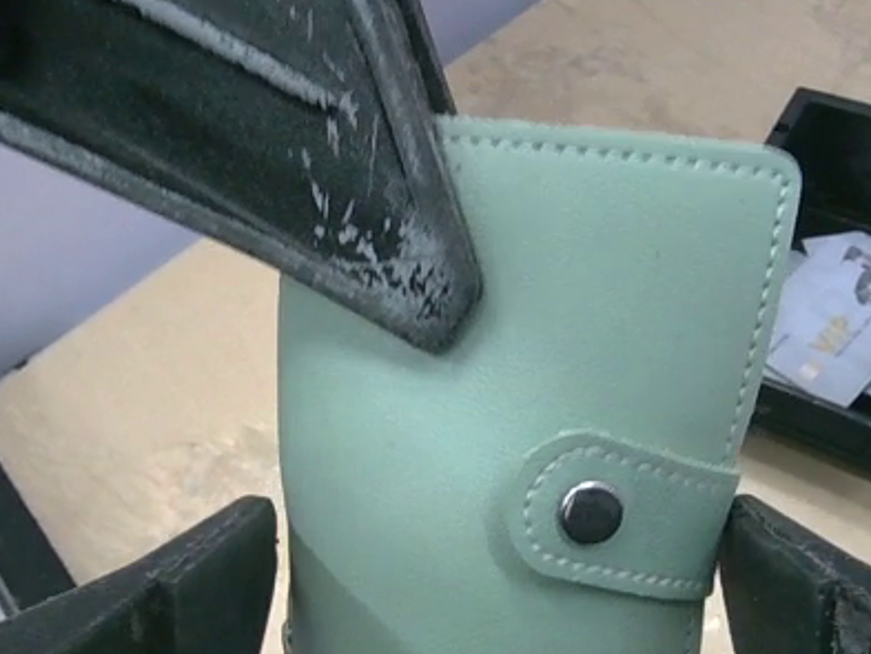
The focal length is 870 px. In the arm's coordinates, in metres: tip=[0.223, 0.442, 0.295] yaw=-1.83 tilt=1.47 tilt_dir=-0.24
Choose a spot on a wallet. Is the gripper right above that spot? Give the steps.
Wallet: pixel (510, 499)
Where the gripper would land: (495, 514)
Gap right in the image ≈ 0.007 m
Gap up in the image ≈ -0.012 m
Image right, in the arm's axes = (cos(yaw), sin(yaw)) = (cos(-1.83), sin(-1.83)) = (-0.256, -0.967)
Image up, in the arm's axes = (-sin(yaw), cos(yaw)) = (0.967, -0.256)
Move = gap right * image right + gap up * image up = 0.007 * (-0.256, -0.967) + (-0.012) * (0.967, -0.256) = (-0.013, -0.004) m
New position = tip + move = (0.223, 0.442) + (-0.013, -0.004) = (0.210, 0.438) m
Length of the move = sqrt((-0.013)^2 + (-0.004)^2) = 0.014 m
Lined up (within 0.02 m)? 0.014 < 0.02, so yes
